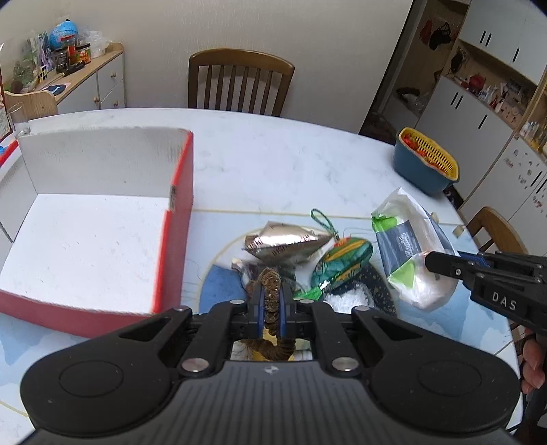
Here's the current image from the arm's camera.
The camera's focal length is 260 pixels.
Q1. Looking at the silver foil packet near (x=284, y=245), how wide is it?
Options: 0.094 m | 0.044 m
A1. 0.044 m

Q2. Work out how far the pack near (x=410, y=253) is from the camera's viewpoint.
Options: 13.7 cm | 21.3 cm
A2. 21.3 cm

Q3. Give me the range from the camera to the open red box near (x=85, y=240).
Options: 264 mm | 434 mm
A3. 264 mm

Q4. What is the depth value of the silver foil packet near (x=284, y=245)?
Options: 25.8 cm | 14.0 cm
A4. 25.8 cm

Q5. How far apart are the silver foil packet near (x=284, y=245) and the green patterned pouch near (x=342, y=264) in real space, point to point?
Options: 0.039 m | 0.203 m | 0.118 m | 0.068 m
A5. 0.068 m

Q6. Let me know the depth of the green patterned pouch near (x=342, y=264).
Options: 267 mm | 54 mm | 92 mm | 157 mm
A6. 267 mm

